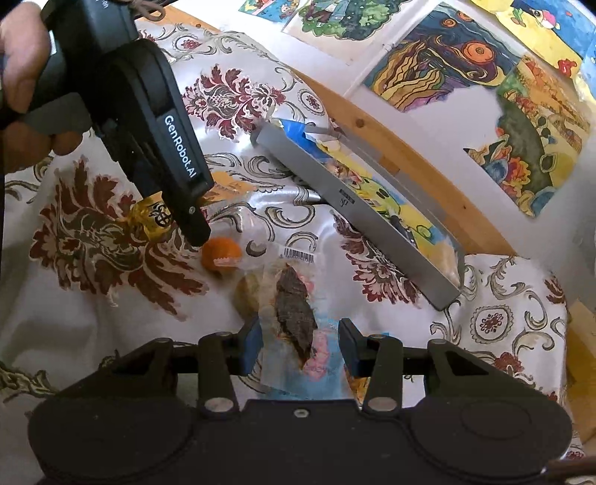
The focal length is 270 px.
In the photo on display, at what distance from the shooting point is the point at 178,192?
0.123 metres

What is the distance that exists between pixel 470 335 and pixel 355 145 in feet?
1.446

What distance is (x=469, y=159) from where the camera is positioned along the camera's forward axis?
1.729 ft

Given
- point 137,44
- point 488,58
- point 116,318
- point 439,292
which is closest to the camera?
point 137,44

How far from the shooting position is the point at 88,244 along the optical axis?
14.9 centimetres

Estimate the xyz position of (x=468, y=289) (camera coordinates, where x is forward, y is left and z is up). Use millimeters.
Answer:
(337, -233, -45)

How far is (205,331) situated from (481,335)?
1.044ft

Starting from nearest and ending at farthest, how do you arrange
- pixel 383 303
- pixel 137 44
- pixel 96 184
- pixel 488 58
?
pixel 137 44, pixel 96 184, pixel 383 303, pixel 488 58

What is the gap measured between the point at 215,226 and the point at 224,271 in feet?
0.192

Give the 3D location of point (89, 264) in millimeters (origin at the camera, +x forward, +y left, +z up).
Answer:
(139, 134, -5)

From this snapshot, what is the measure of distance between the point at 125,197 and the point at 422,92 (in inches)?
25.33

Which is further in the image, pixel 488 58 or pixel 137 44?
pixel 488 58

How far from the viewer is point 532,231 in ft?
1.602

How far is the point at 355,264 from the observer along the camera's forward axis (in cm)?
29.9

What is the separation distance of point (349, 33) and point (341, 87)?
17.5 centimetres

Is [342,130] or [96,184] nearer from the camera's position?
[96,184]

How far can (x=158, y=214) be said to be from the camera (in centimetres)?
17.3

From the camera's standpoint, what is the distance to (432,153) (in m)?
0.563

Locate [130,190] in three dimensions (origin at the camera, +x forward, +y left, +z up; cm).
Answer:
(23.3, 16.9, 6.6)

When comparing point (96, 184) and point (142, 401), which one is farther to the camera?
point (96, 184)

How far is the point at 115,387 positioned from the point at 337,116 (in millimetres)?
634

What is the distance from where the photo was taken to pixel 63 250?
134 millimetres

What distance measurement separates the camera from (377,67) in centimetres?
55.6
